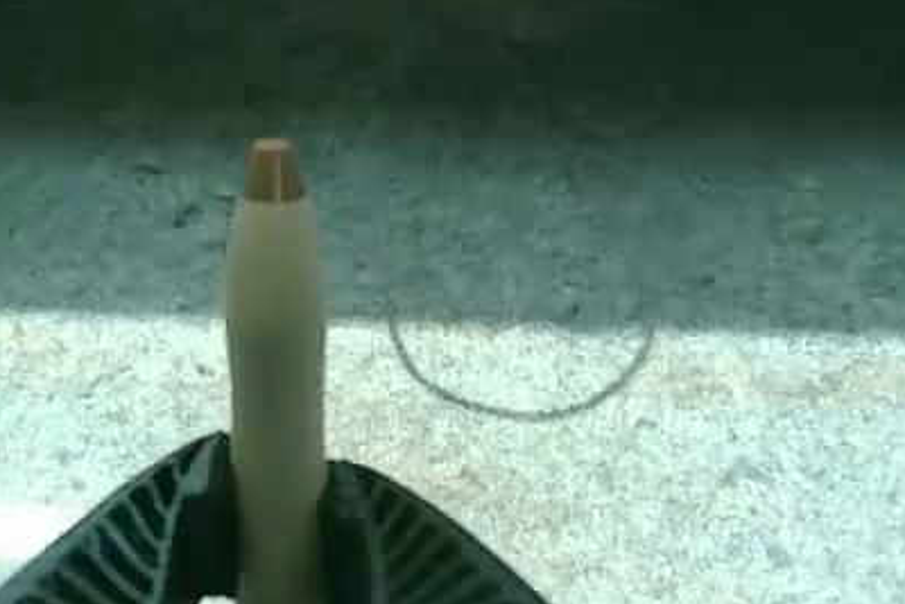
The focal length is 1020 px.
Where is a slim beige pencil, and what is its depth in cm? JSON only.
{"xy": [274, 331], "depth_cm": 11.0}
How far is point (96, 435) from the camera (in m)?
0.33
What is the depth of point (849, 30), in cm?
40.8
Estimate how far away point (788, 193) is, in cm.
36.2
